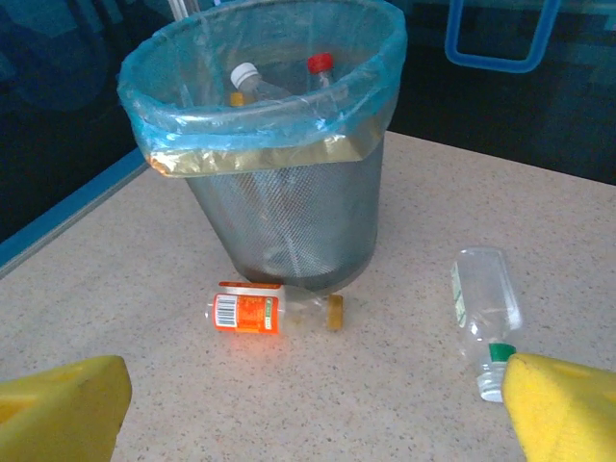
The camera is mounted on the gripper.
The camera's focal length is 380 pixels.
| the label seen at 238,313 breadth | 4.2 centimeters |
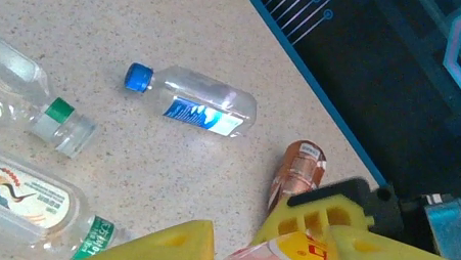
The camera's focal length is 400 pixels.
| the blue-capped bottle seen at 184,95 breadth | 6.1 centimeters |
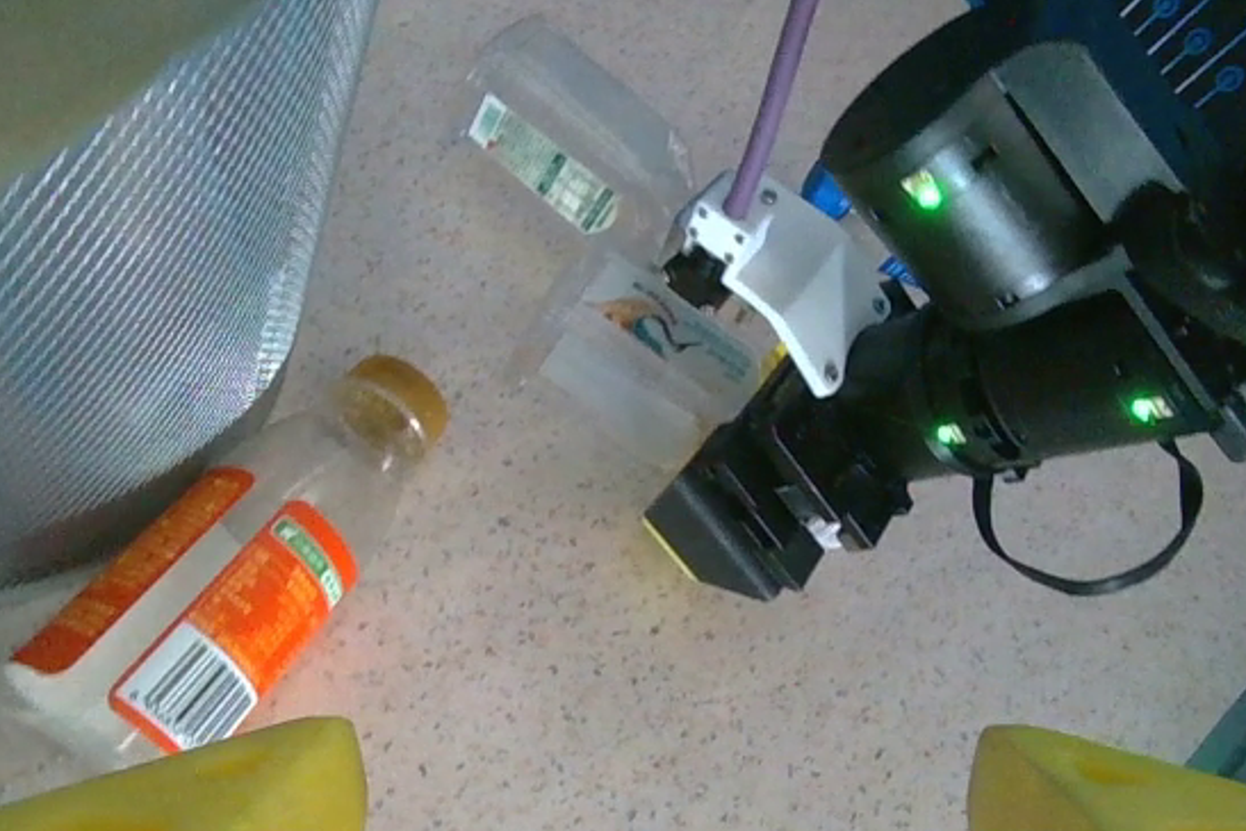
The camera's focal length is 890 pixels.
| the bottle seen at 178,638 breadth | 5.5 centimeters |
